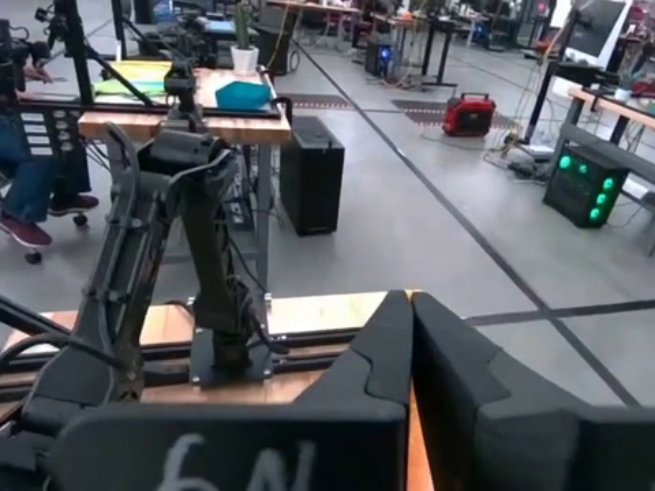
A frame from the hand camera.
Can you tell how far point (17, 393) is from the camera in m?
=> 0.66
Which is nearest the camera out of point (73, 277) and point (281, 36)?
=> point (73, 277)
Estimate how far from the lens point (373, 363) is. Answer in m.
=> 0.07
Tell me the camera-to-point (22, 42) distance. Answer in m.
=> 1.72
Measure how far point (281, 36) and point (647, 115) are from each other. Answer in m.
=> 4.24
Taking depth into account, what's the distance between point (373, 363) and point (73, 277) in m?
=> 2.35
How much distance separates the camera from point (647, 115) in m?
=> 2.87
